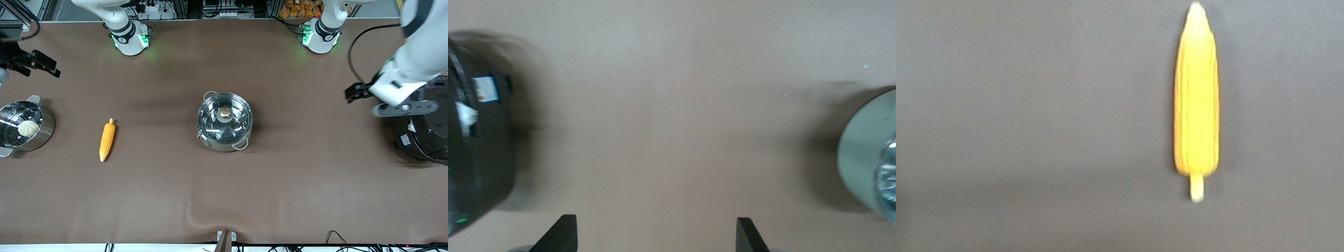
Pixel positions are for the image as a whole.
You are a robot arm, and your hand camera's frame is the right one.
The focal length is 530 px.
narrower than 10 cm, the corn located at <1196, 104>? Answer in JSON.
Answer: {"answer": true}
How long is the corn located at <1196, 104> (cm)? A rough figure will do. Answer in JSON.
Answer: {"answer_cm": 22}
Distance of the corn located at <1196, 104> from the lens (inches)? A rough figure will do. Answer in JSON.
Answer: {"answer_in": 22}
